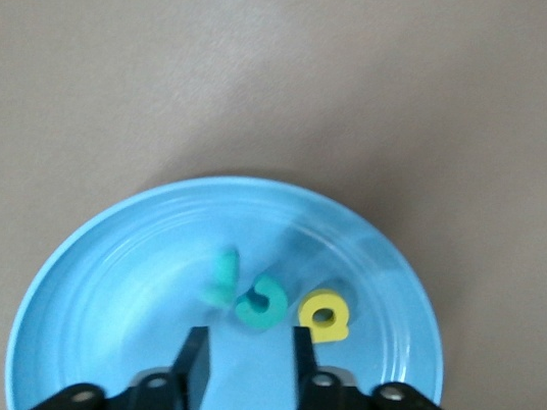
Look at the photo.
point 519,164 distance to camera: 19.3 cm.
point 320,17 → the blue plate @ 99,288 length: 16.0 cm.
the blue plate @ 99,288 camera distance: 18.5 cm.
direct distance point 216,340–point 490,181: 15.7 cm.
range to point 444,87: 18.4 cm.
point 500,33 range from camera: 18.1 cm.
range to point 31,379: 17.9 cm.
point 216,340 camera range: 19.6 cm.
